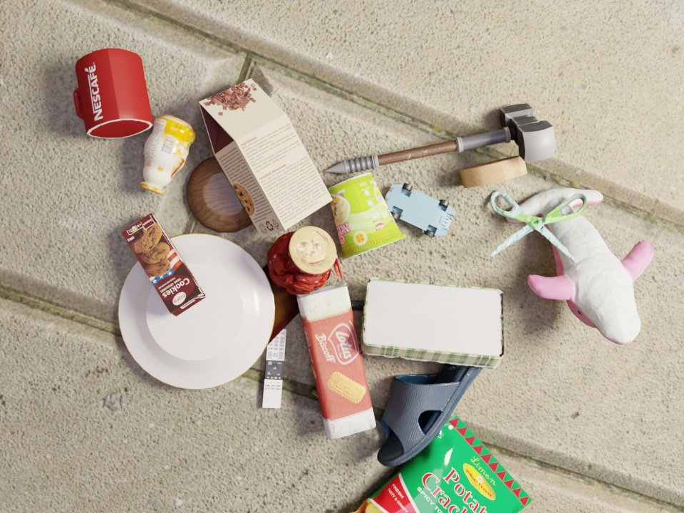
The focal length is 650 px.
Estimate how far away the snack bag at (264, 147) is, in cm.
92.3
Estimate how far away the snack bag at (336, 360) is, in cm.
97.7
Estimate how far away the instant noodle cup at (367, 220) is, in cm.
96.1
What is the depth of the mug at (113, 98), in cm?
89.8
